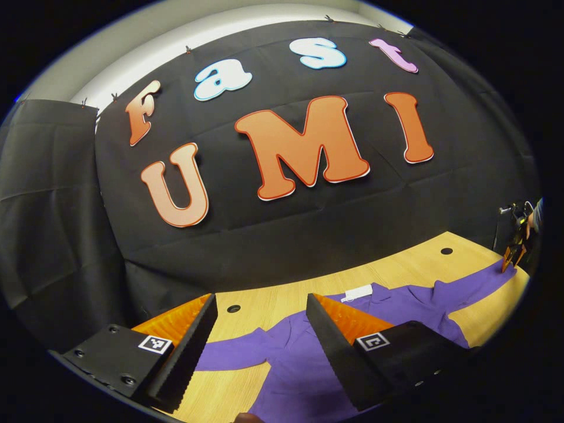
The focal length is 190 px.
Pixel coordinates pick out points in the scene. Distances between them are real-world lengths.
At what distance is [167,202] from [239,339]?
2.101 ft

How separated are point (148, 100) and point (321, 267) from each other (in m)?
1.161

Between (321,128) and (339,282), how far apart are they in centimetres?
61.1

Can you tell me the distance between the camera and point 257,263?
706 millimetres

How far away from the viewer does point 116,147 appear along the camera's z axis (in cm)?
62.4

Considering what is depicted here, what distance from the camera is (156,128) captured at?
23.57 inches

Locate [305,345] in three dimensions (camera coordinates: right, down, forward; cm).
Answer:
(7.3, 38.5, 36.1)

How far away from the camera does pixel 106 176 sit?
0.642 meters

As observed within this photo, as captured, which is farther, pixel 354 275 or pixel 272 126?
pixel 354 275

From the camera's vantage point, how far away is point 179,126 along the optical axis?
0.589 m

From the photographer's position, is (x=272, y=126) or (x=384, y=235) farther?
(x=384, y=235)

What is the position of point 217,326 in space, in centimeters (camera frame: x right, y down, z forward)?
(-21.9, 47.1, 52.4)

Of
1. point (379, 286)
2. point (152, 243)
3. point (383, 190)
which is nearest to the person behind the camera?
point (379, 286)

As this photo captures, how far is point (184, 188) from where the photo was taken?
64.4 centimetres

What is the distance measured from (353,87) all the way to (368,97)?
63 millimetres

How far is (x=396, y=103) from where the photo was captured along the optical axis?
0.481 metres

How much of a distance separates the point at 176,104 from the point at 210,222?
58.9cm

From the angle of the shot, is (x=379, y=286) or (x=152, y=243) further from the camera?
(x=152, y=243)

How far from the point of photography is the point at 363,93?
48.4cm

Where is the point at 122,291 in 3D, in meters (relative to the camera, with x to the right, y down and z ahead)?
(-0.786, 0.461, 0.600)

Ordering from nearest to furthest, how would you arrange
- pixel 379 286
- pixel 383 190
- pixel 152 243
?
pixel 379 286 → pixel 383 190 → pixel 152 243

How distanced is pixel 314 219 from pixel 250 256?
0.947ft

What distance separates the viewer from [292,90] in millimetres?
508
